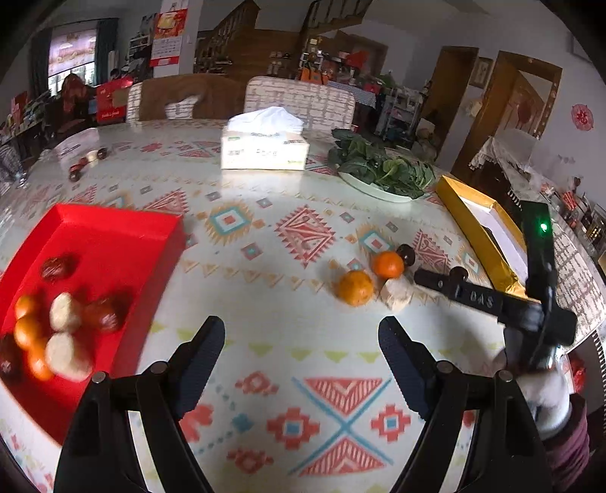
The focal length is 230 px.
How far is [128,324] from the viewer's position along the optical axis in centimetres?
12.3

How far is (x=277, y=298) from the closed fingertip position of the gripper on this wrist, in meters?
0.080

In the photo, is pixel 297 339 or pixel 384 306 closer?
pixel 297 339

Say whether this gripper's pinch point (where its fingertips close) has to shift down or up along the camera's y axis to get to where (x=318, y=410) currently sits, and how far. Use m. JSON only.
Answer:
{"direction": "down", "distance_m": 0.079}

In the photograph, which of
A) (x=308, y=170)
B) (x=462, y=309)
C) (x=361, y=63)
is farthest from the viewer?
(x=361, y=63)

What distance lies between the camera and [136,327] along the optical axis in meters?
0.135

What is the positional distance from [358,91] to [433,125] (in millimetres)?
1476

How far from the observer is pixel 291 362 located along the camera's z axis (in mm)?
168

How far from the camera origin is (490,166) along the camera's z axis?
1.213 m

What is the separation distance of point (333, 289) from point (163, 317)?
161mm

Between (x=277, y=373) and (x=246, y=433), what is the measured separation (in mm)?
53

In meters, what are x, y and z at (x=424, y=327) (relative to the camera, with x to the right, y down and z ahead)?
(0.128, 0.075, 0.212)

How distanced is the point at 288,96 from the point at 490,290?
85.5 centimetres

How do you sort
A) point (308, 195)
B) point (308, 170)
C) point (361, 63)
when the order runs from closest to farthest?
point (308, 195) → point (308, 170) → point (361, 63)

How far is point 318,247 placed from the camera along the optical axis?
26.3 cm

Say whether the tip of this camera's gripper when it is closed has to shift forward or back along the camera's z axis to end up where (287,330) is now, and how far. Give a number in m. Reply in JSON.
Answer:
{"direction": "forward", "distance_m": 0.057}

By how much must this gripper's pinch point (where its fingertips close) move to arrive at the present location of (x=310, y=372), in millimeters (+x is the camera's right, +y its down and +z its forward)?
(7, 56, 35)

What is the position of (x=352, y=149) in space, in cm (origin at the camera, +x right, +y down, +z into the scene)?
(9.3, -19.7, 39.5)

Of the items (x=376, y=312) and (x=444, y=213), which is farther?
(x=444, y=213)

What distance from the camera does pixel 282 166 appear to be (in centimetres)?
36.3

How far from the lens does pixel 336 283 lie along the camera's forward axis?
0.761 ft

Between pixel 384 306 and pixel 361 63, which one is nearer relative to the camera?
pixel 384 306

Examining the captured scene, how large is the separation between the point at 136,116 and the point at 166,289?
897 mm

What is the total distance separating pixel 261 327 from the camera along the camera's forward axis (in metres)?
0.185

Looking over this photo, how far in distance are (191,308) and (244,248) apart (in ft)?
0.286

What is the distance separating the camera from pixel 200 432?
0.116 m

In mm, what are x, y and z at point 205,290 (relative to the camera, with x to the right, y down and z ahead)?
(-87, 31, 197)
